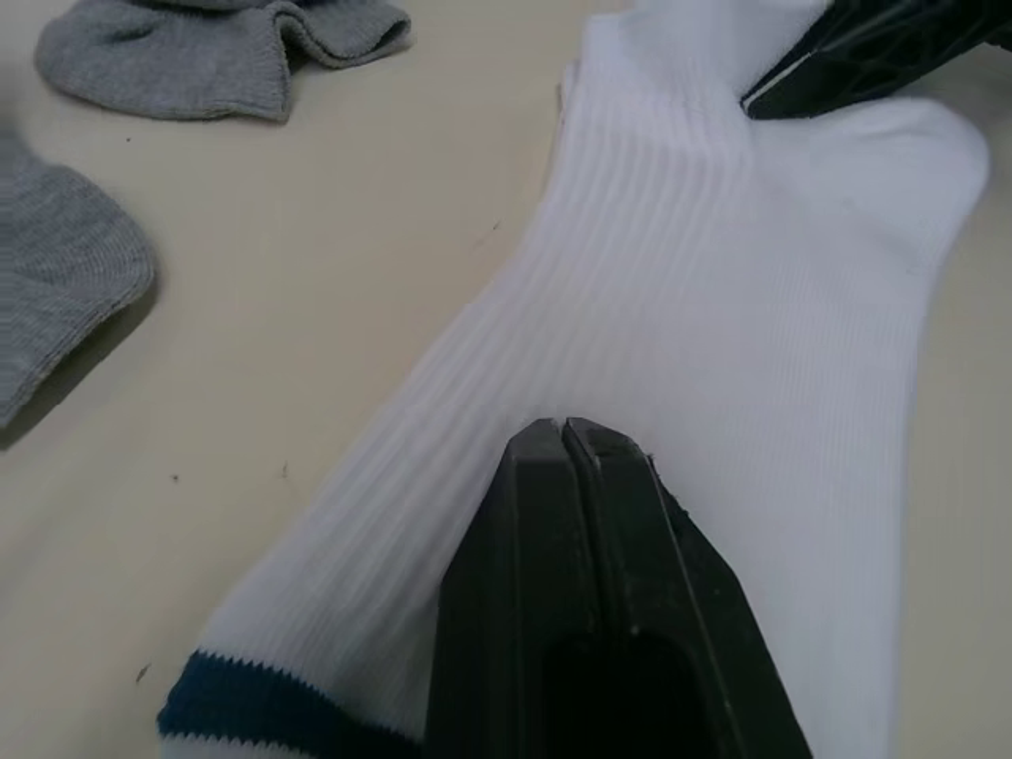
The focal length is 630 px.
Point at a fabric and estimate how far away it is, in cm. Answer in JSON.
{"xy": [146, 59], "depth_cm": 16.1}
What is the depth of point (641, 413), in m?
0.105
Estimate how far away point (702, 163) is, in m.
0.144
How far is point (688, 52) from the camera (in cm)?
15.9
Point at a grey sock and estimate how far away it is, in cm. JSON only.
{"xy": [75, 256], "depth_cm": 12.3}
